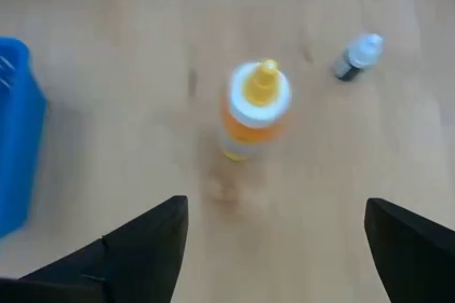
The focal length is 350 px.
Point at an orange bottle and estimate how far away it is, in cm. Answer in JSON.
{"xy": [255, 102], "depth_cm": 15.0}
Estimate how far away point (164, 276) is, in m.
0.09
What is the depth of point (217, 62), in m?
0.26
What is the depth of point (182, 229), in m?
0.10
